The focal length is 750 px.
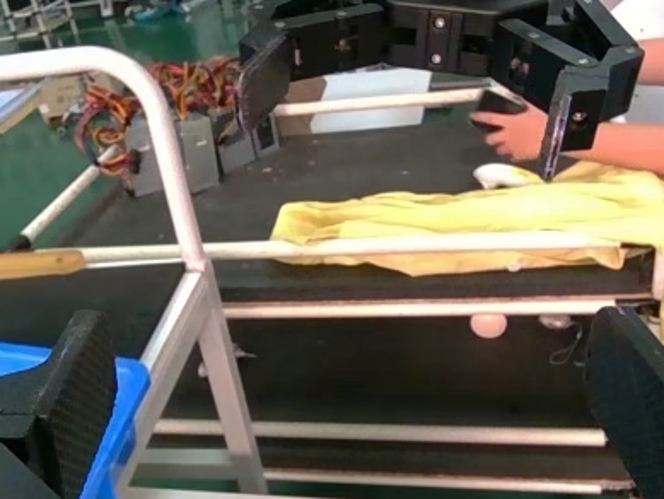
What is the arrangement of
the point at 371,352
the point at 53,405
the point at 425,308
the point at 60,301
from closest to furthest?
the point at 53,405
the point at 60,301
the point at 425,308
the point at 371,352

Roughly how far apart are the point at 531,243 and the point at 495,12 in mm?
829

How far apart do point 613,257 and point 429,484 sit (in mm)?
508

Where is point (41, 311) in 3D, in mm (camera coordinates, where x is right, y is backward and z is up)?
(-294, -738, -63)

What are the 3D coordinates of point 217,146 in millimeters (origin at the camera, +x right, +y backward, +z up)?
(-241, -1562, 214)

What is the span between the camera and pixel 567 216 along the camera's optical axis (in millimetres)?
1130

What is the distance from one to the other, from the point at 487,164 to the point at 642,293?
436 mm

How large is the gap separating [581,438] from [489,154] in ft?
1.95

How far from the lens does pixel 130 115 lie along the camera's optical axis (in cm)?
150.9

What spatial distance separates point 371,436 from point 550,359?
451 millimetres

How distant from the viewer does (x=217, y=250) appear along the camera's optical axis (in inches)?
48.19

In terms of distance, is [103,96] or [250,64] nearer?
[250,64]

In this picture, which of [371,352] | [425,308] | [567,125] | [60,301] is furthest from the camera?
[371,352]

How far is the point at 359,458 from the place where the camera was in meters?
1.35

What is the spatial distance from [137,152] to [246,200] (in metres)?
0.26

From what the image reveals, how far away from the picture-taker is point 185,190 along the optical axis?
765 mm

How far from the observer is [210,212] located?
142.4cm

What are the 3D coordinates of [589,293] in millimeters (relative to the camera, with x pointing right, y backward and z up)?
(374, -1093, -65)

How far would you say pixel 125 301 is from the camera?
0.75 m

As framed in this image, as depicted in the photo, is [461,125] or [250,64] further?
[461,125]

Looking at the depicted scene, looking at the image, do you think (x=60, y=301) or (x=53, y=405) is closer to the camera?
(x=53, y=405)

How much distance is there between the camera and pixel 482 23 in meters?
0.32

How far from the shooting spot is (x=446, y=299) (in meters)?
1.13
